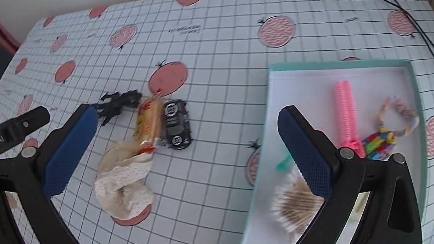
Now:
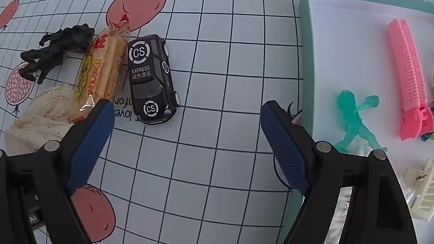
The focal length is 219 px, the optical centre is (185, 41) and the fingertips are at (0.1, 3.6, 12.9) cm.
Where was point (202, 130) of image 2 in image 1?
[206, 153]
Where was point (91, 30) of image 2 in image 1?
[139, 94]
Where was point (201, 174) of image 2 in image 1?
[204, 178]
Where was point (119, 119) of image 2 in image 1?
[158, 147]
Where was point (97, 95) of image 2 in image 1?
[150, 135]
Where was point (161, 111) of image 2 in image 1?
[183, 142]
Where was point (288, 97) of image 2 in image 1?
[256, 135]
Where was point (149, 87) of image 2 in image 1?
[176, 128]
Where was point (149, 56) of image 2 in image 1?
[176, 112]
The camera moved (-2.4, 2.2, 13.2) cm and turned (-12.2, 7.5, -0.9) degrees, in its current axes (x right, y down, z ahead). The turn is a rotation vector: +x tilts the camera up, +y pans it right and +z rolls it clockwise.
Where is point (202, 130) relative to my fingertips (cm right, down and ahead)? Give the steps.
In image 1: (206, 153)
Lens distortion: too large to triangulate
Estimated depth ≈ 15.4 cm
Right of the camera ≈ 1.3 cm
Down from the camera ≈ 6.6 cm
Offset = (right, down, depth) - fingertips = (1.3, 6.6, 15.4) - (0.1, 3.6, 12.9) = (1.2, 3.0, 2.5) cm
If I closed now, would that point be between the fingertips? no
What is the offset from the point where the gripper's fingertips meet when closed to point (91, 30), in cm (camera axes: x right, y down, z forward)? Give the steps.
In image 1: (139, 94)
Lens distortion: too large to triangulate
Estimated depth ≈ 20.2 cm
Right of the camera ≈ -9.3 cm
Down from the camera ≈ -1.1 cm
Offset = (right, down, depth) - fingertips = (-9.3, -1.1, 20.2) - (0.1, 3.6, 12.9) = (-9.4, -4.7, 7.3) cm
If I closed now, would that point be between the fingertips? no
